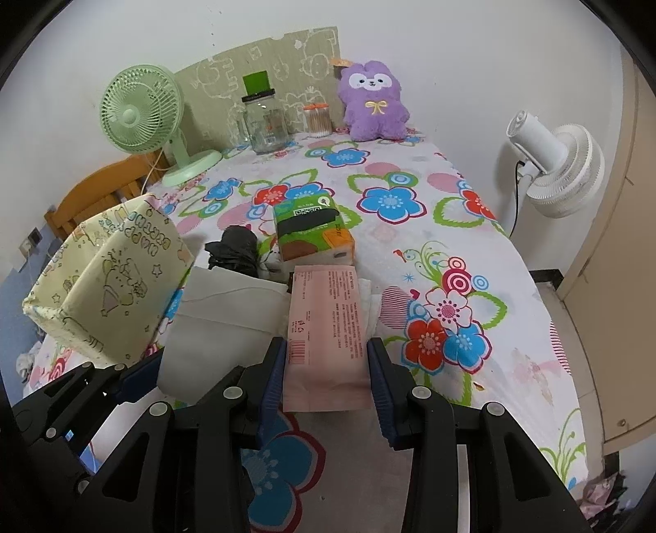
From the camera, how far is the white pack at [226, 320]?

About 0.139 m from the camera.

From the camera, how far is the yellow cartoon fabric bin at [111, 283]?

About 0.152 m from the camera.

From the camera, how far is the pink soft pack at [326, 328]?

About 0.123 m from the camera.

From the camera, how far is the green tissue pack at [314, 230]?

About 0.187 m from the camera.

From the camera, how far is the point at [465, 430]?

About 0.062 m from the camera.

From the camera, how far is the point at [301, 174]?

About 0.372 m from the camera.

